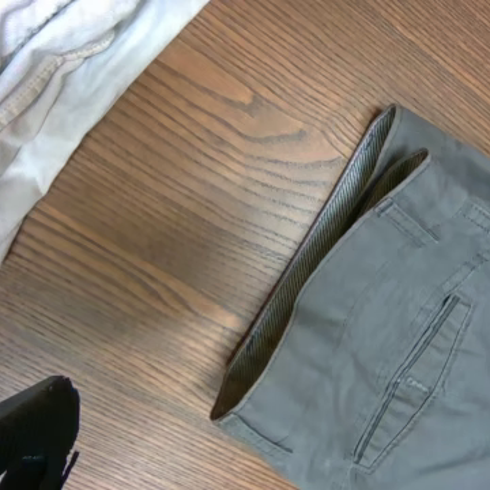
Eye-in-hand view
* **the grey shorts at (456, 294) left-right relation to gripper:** Right.
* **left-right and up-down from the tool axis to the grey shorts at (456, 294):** 11.8 centimetres right and 9.6 centimetres down.
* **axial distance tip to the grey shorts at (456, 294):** 19.5 centimetres.
